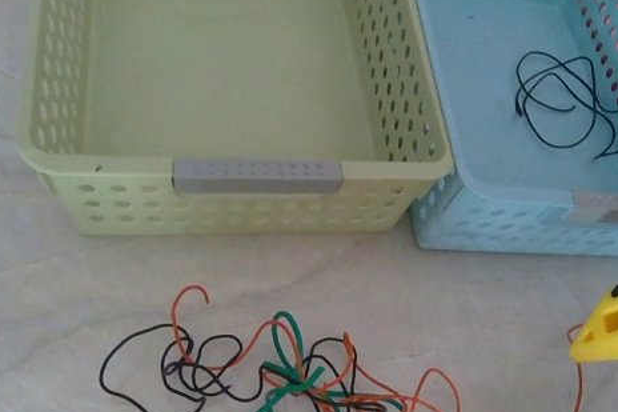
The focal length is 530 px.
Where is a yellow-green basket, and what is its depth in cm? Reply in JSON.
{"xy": [205, 95], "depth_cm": 35.5}
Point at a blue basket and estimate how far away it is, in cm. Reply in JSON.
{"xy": [518, 195], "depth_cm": 27.0}
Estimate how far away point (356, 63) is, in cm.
39.7
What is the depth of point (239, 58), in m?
0.38
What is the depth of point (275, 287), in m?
0.31
